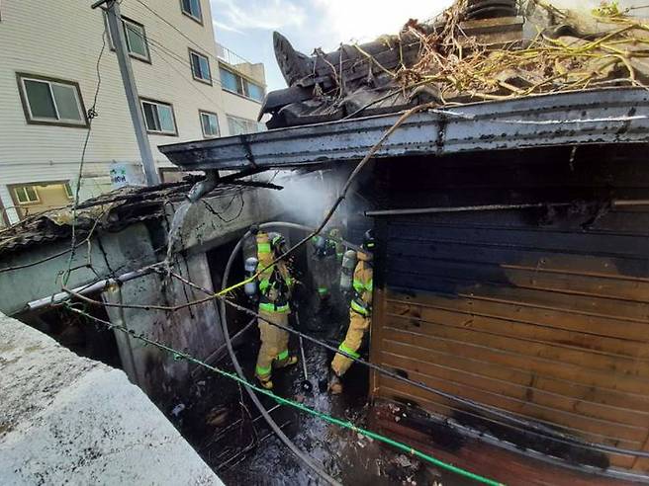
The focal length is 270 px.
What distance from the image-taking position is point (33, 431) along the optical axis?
103 cm

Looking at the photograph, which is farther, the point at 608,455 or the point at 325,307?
the point at 325,307

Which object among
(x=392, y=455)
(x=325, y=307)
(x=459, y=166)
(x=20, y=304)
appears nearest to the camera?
(x=459, y=166)

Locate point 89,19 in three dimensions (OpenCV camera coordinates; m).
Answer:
(-9.59, -9.14, 11.23)

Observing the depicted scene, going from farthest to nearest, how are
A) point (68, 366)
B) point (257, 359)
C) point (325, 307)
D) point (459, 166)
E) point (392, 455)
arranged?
point (325, 307), point (257, 359), point (392, 455), point (459, 166), point (68, 366)

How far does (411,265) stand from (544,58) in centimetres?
245

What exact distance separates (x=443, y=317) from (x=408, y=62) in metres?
3.38

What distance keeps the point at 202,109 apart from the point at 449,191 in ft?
59.4

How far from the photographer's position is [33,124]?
378 inches

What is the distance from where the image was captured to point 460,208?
3.15 meters

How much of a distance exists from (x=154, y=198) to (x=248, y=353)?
4.76 meters

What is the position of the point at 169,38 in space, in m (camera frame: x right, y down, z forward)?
(-8.01, -10.62, 14.23)

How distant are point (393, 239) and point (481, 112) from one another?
1989 millimetres

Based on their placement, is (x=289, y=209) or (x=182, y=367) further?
(x=289, y=209)

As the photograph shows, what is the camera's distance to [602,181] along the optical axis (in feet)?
8.65

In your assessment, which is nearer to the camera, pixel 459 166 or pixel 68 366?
pixel 68 366

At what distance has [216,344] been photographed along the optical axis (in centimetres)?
734

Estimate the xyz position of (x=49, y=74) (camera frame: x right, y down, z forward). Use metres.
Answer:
(-9.96, -6.12, 9.98)

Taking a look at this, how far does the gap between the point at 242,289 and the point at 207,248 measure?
1757 mm

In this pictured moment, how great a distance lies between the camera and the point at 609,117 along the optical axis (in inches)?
67.0

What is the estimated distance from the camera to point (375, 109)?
2.66 meters

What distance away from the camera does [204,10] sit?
1677 centimetres

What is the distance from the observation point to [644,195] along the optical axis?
2.54 metres
